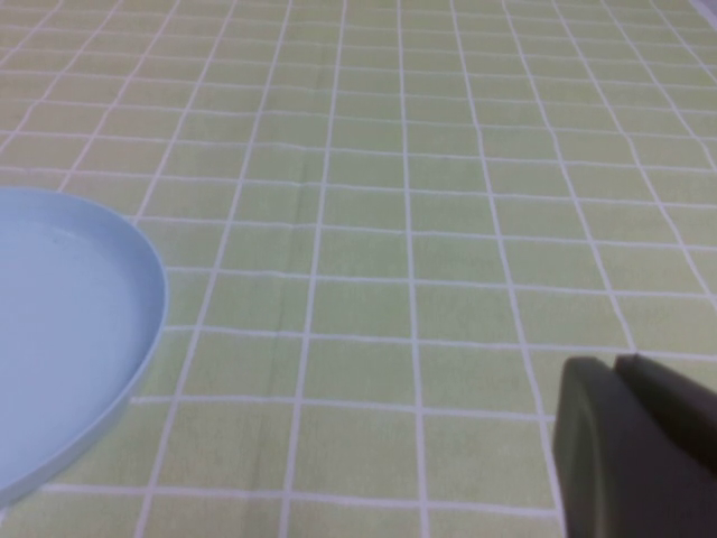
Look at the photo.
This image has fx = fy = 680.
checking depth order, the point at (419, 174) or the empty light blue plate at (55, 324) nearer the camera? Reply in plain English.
Looking at the point at (419, 174) and the empty light blue plate at (55, 324), the camera sits closer to the empty light blue plate at (55, 324).
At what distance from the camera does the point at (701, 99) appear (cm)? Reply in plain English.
Seen from the camera, the point at (701, 99) lies at a depth of 51.8 centimeters.
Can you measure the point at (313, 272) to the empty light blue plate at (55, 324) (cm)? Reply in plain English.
The point at (313, 272) and the empty light blue plate at (55, 324) are 12.1 centimeters apart.
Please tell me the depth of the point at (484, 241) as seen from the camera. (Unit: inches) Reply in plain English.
The range from the camera to the point at (484, 241) is 14.6 inches.
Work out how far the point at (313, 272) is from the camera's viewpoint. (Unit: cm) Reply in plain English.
Looking through the camera, the point at (313, 272) is about 34.4 centimeters away.
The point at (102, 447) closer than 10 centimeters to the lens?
nope
